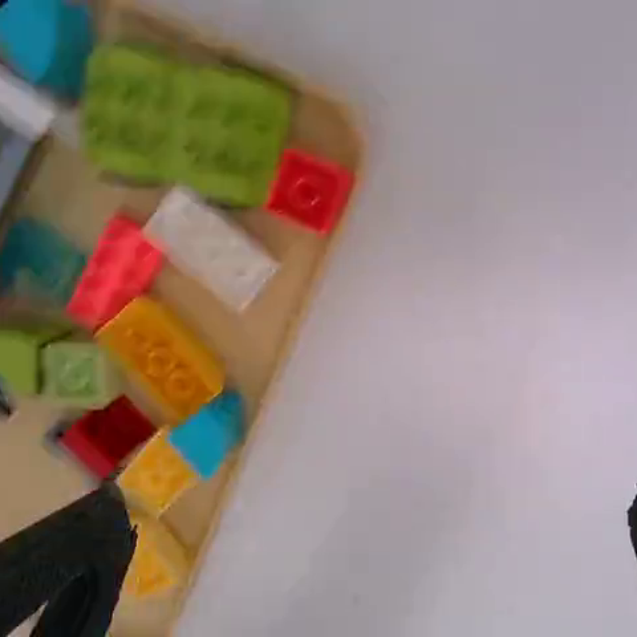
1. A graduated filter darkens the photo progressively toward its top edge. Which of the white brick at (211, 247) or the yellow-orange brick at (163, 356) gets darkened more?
the white brick
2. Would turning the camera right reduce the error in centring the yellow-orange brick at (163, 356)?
no
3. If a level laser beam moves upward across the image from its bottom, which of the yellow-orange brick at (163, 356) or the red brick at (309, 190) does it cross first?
the yellow-orange brick
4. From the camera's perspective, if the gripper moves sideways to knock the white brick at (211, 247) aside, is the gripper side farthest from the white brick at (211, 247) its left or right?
right
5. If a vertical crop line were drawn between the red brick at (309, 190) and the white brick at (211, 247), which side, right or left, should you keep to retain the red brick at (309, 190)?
right
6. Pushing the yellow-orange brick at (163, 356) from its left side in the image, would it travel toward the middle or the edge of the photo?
the middle
